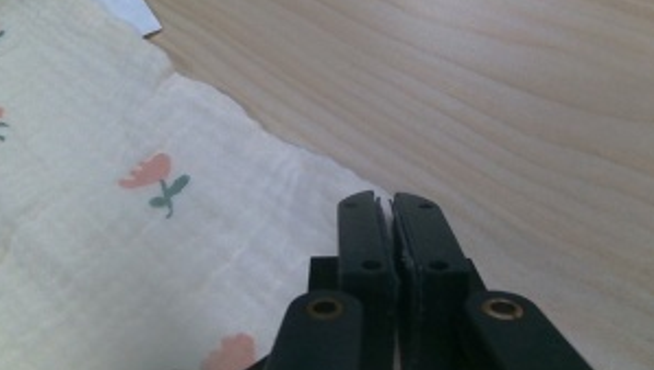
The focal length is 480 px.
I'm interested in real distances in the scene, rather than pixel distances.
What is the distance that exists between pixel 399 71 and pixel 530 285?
0.083 meters

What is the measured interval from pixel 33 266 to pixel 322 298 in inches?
4.63

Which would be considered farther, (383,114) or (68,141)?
(68,141)

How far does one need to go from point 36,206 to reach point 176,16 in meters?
0.098

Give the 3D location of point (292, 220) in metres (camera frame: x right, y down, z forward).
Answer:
(-0.010, 0.010, 0.136)

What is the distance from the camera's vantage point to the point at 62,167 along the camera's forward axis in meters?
0.170

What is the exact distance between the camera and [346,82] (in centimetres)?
16.3

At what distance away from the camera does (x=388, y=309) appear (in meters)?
0.076

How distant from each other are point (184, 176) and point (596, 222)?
120 millimetres

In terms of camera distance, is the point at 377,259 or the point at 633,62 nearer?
the point at 377,259

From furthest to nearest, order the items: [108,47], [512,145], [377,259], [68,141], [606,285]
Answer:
[108,47] → [68,141] → [512,145] → [606,285] → [377,259]

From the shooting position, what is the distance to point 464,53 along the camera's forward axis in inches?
6.25

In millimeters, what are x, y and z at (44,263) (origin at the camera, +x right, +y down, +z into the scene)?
(-86, 24, 147)

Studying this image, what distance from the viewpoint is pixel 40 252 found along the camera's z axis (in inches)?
5.90

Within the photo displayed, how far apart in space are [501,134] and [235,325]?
3.61 inches

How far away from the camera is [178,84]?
182mm

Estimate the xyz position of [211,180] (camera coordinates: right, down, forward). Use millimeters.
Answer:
(-36, -1, 151)

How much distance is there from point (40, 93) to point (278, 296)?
14.4 cm

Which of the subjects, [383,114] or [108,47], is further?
[108,47]

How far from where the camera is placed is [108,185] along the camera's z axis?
0.160m

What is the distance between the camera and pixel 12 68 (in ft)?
0.698

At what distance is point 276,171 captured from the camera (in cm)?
14.7

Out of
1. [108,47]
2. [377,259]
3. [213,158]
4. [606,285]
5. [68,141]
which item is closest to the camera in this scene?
[377,259]
